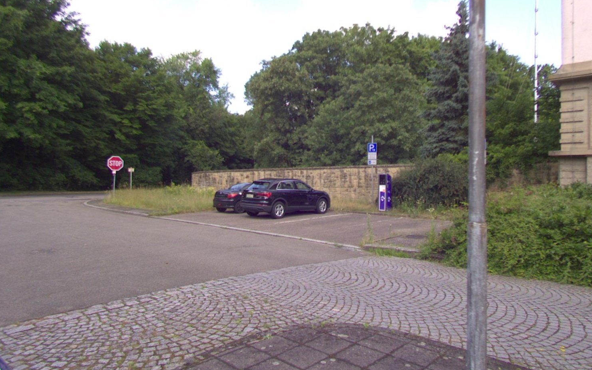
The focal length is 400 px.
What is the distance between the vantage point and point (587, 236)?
6607 mm

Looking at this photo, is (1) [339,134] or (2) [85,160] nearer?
(1) [339,134]

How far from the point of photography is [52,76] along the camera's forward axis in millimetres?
33381

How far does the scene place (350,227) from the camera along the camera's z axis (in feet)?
44.3

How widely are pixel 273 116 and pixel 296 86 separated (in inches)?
212

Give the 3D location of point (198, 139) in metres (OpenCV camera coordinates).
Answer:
(-15.62, -7.17, 64.58)

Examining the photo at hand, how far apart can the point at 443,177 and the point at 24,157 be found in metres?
45.1

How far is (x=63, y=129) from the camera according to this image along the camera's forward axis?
120ft

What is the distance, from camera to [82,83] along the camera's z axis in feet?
127

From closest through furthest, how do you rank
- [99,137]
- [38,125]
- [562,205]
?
1. [562,205]
2. [38,125]
3. [99,137]

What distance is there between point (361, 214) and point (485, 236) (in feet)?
33.5

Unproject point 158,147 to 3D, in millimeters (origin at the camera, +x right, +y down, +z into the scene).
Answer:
(-16488, -4445, 48819)

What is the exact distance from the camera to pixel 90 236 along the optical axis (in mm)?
10863

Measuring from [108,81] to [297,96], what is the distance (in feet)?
67.5

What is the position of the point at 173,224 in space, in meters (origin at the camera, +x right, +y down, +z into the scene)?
(-4.44, 1.37, 14.92)

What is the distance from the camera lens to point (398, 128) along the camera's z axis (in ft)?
108

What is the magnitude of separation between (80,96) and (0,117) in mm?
8517

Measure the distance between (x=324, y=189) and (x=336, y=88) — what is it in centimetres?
2438

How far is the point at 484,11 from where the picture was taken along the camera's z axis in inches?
71.9

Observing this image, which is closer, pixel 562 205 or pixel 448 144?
pixel 562 205

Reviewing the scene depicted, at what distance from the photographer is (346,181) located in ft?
75.3

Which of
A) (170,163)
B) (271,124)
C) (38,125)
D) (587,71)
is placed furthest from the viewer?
(170,163)

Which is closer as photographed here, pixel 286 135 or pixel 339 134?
pixel 339 134
